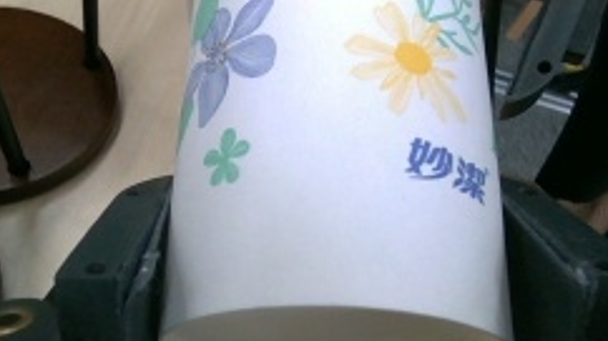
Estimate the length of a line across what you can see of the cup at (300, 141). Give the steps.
Physical size ≈ 4.7 cm
Edge pixels: (179, 141), (493, 141)
Size in the image = 493 - 179 = 314 px
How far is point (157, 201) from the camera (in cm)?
8.6
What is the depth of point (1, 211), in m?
0.212
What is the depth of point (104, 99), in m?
0.242
